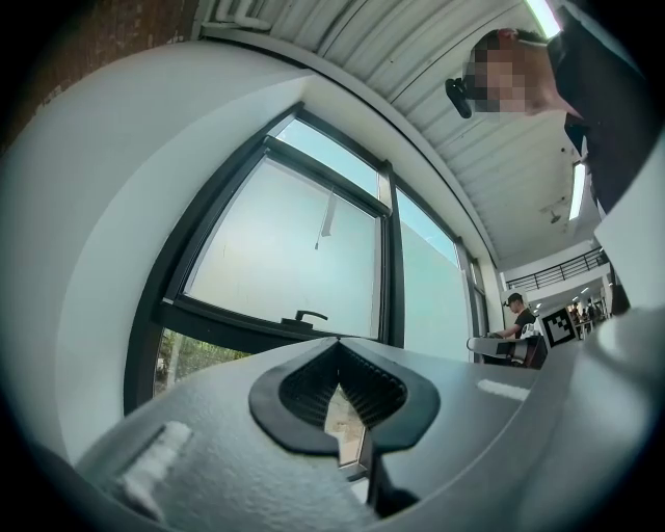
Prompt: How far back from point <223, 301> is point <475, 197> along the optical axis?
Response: 46.2 in.

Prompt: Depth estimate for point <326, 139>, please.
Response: 42.6 in.

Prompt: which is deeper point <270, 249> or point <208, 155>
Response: Point <270, 249>.

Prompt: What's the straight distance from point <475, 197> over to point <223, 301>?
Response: 106.7 in.

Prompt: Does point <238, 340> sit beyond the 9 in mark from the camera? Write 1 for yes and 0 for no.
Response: 1

